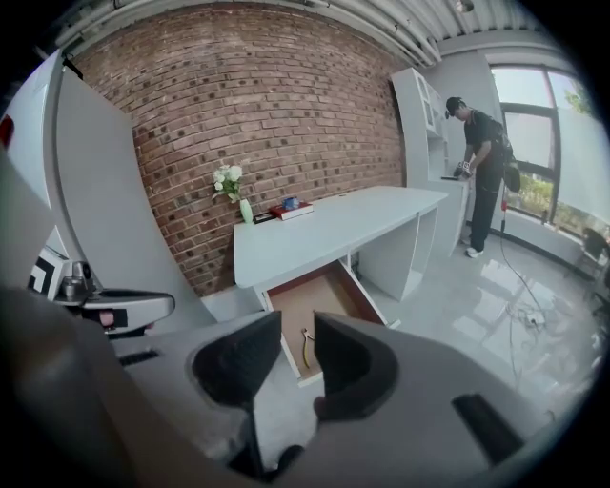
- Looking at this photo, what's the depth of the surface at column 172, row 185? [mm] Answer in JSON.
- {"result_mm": 559}
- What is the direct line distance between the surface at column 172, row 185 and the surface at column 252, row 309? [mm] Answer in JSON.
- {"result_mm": 923}
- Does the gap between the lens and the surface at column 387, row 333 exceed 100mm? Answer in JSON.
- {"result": false}
